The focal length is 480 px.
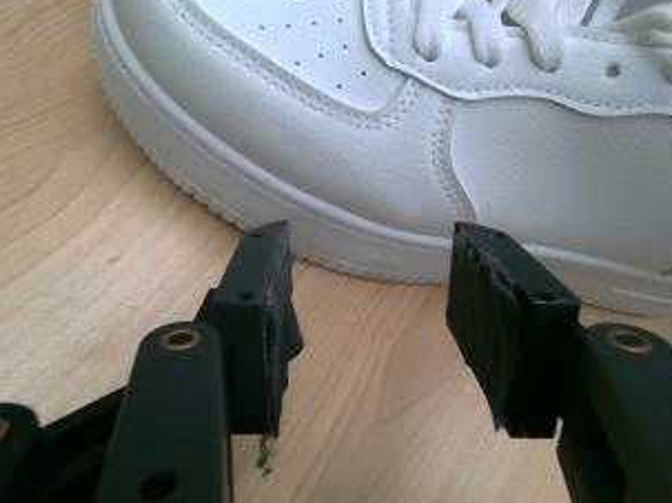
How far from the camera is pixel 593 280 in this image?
176 mm

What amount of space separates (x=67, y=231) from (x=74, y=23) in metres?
0.084

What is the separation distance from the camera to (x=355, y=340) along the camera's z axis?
0.161m

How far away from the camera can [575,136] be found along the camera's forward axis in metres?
0.139

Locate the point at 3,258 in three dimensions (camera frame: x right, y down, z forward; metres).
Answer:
(-0.093, 0.002, 0.131)

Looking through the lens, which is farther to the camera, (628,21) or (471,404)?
(471,404)

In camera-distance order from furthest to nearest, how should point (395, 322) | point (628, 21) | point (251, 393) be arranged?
point (395, 322) > point (628, 21) > point (251, 393)

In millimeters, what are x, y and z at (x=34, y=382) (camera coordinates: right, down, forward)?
(-79, 34, 122)

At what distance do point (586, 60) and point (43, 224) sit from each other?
159 mm

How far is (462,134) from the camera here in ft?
0.449

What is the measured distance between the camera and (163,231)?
0.498 ft

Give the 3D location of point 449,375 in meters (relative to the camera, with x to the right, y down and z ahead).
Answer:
(0.040, 0.044, 0.169)

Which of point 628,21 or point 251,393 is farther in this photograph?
point 628,21

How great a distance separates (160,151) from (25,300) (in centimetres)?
5.7

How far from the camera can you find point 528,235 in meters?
0.156

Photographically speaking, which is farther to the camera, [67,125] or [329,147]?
[67,125]

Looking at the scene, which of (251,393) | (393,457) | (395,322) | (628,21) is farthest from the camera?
(395,322)

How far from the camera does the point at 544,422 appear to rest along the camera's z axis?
0.267 feet

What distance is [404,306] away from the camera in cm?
17.4

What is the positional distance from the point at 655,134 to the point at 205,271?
137mm

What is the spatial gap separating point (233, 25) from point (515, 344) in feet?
0.341

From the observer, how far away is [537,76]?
13.1 cm
